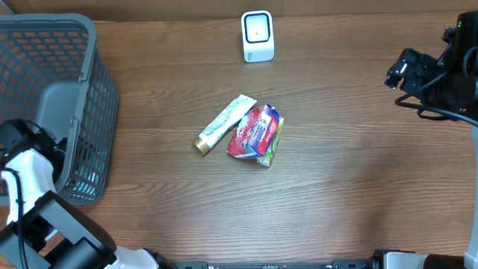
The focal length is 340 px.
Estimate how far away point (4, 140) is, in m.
0.652
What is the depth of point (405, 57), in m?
0.556
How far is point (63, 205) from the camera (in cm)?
45.3
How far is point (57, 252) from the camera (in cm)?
45.7
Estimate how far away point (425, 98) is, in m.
0.545
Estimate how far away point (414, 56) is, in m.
0.556
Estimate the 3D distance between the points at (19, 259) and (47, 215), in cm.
6.2
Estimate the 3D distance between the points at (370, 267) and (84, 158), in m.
0.670
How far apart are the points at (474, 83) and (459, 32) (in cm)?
10.8
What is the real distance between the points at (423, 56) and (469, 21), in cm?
10.2
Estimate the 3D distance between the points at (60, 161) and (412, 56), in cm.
69.9
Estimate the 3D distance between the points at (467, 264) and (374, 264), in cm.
30.2
